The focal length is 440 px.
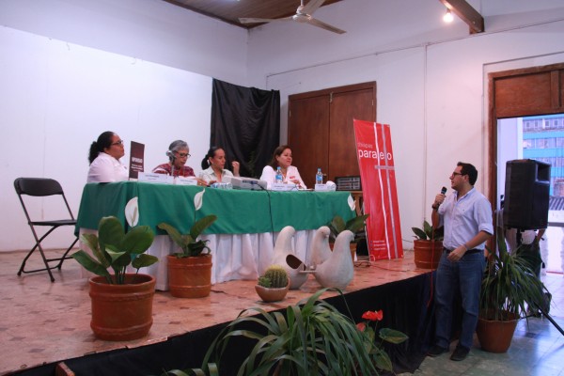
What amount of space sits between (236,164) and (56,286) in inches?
90.6

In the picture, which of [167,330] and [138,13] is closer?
[167,330]

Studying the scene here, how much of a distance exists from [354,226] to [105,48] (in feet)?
13.8

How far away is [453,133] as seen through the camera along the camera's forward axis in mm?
5438

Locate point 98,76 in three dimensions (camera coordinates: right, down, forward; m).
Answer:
(-2.22, -1.34, 5.37)

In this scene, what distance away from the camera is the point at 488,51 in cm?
518

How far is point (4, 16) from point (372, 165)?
4.46 m

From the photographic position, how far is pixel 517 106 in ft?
16.4

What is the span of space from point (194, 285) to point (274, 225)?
1.01m

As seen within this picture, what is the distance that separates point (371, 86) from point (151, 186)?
422 cm

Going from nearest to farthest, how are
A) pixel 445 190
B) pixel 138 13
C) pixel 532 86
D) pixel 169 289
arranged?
pixel 169 289
pixel 445 190
pixel 532 86
pixel 138 13

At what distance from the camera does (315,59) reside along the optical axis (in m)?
6.84

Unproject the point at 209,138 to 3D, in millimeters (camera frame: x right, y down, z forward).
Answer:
(-1080, -732, 6598)

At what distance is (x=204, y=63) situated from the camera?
7.04m

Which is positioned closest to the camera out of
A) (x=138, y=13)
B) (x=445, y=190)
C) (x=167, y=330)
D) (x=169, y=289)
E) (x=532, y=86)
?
(x=167, y=330)

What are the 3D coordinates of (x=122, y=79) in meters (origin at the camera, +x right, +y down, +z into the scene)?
(-2.00, -1.36, 5.59)

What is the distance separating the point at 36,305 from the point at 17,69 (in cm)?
340

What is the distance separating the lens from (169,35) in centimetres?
655

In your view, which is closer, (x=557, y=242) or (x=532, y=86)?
(x=532, y=86)

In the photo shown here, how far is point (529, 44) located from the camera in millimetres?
4902

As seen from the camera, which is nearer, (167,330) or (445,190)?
(167,330)

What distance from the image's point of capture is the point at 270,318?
1688mm

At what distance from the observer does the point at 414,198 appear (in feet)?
18.9
